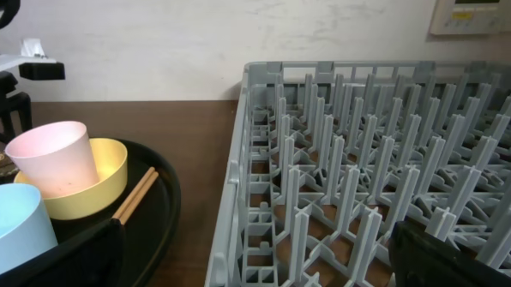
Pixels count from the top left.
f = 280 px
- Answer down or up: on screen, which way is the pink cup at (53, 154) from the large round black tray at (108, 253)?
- up
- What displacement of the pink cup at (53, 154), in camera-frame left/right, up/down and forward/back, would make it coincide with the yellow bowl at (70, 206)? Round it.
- right 1 cm; down 6 cm; forward 1 cm
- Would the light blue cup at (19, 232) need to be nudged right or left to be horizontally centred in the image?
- right
